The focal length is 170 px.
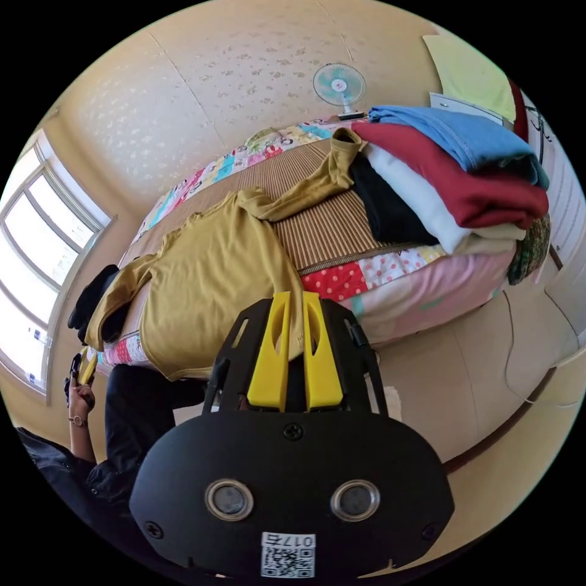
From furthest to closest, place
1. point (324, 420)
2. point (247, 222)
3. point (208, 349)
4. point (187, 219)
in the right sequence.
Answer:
1. point (187, 219)
2. point (247, 222)
3. point (208, 349)
4. point (324, 420)

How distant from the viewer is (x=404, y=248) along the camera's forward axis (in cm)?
27.3

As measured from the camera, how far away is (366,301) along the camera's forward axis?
0.276 metres

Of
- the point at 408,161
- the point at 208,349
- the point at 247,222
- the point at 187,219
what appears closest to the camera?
the point at 408,161

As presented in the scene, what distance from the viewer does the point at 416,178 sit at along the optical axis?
222 millimetres

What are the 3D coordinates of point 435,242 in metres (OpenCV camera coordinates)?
(0.263, -0.095, 0.249)

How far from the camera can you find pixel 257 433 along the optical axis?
42 millimetres

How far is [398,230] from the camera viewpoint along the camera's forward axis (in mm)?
259

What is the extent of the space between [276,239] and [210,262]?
20.5 centimetres

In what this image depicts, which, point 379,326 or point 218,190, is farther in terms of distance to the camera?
point 218,190

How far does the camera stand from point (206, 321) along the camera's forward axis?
34.2 cm

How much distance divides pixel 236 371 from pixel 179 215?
42.29 inches

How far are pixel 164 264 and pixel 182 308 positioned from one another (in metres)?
0.298

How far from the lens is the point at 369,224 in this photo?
1.039ft

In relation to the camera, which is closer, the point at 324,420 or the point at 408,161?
the point at 324,420

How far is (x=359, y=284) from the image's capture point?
278mm

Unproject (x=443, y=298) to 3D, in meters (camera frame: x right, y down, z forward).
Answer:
(0.307, 0.008, 0.274)

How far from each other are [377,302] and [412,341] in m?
0.694

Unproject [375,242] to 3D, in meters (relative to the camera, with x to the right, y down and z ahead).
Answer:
(0.155, -0.096, 0.298)

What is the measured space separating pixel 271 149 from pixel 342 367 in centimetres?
130.3

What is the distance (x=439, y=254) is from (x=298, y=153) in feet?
2.625

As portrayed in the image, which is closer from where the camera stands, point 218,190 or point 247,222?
point 247,222

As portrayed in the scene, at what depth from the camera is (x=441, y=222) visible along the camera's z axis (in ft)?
0.639
